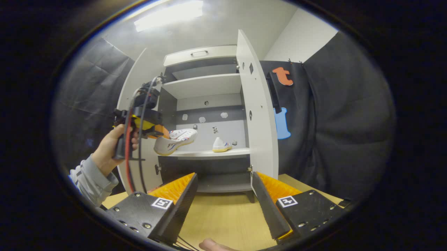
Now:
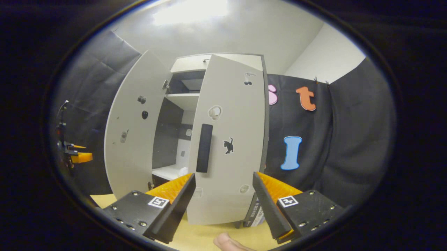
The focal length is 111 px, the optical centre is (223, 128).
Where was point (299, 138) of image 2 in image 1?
[284, 109]
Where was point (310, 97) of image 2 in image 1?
[287, 74]
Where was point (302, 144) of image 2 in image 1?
[289, 114]
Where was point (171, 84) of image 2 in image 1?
[165, 76]
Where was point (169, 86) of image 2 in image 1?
[164, 78]
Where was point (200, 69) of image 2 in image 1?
[189, 61]
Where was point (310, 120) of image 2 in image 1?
[291, 93]
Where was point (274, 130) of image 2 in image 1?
hidden
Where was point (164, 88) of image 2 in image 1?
[160, 78]
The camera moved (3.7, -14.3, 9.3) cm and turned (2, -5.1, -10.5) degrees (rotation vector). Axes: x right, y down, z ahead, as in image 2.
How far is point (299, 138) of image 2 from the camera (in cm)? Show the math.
Match in image 1: (284, 109)
Lens distortion: too large to triangulate
Depth ≈ 76.5 cm
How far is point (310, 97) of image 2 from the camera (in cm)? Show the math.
Match in image 1: (287, 74)
Lens distortion: too large to triangulate
Depth ≈ 77.1 cm
